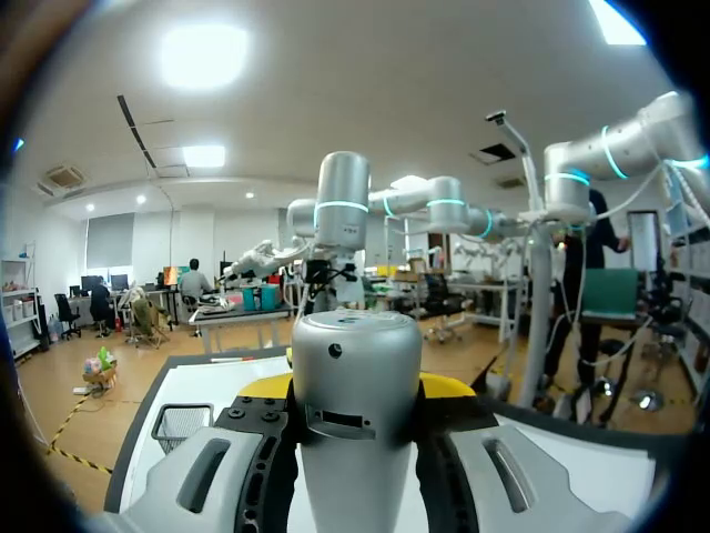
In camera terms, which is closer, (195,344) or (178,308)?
(195,344)

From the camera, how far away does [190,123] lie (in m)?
1.630

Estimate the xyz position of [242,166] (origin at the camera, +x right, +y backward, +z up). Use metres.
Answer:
(-1.814, -2.995, 1.671)

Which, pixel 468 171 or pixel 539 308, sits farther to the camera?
pixel 468 171

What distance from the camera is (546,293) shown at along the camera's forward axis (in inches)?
30.14

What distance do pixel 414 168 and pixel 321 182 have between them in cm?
357.2

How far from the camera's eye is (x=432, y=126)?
2.219 meters

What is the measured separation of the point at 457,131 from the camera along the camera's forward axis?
2.263 m

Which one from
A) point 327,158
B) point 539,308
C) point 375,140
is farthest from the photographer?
point 375,140

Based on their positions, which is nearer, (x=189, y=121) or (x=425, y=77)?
(x=425, y=77)

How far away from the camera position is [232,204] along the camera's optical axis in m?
4.421

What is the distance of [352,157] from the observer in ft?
1.313

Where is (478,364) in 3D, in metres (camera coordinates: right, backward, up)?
(1.181, -2.028, -0.899)

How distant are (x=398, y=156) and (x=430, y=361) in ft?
9.096

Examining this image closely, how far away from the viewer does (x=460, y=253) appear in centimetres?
349.2

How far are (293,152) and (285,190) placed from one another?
1.322 m

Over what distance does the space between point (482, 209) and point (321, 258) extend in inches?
25.86

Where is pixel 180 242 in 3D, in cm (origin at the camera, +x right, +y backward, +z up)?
(-378.1, -382.9, 68.0)

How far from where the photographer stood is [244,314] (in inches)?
54.92

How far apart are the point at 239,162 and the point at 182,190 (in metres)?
1.359

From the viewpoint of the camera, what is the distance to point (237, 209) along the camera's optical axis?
14.929 ft

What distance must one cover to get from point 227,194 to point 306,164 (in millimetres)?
1804

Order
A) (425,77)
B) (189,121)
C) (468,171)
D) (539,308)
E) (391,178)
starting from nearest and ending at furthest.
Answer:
1. (539,308)
2. (425,77)
3. (189,121)
4. (468,171)
5. (391,178)
